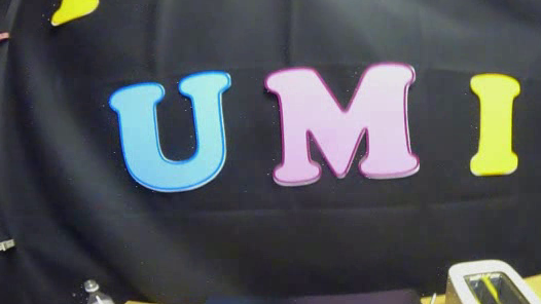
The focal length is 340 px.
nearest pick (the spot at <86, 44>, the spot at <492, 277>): The spot at <492, 277>
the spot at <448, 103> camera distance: 796 millimeters
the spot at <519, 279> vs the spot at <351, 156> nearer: The spot at <519, 279>
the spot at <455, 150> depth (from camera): 801 millimeters
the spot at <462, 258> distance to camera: 814 millimeters
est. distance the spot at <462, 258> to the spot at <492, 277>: 443 millimeters
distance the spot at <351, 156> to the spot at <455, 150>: 287 millimeters
